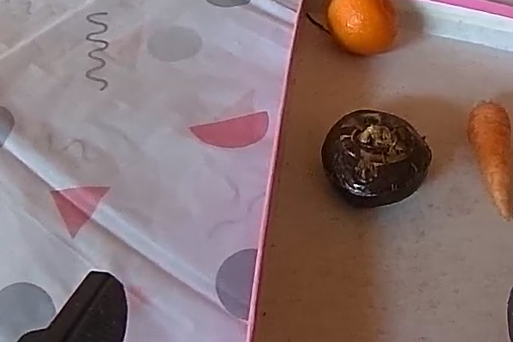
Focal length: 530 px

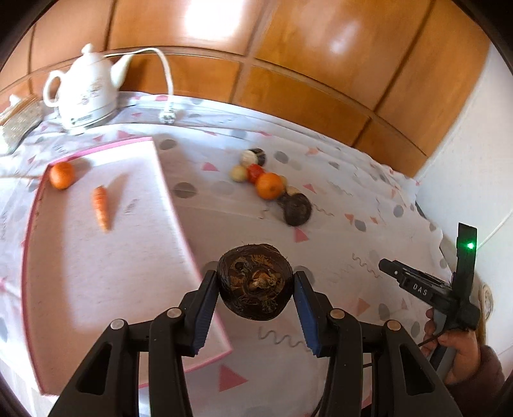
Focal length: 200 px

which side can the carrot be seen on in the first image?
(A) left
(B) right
(B)
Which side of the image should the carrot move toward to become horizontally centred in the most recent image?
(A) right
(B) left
(A)
